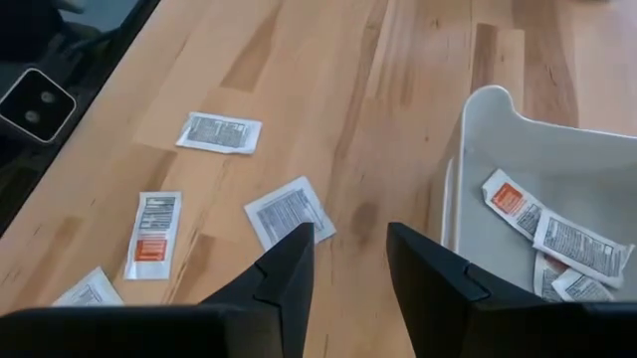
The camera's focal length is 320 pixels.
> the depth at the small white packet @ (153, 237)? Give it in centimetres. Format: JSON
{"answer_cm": 22.7}
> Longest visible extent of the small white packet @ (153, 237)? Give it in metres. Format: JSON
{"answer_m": 0.063}
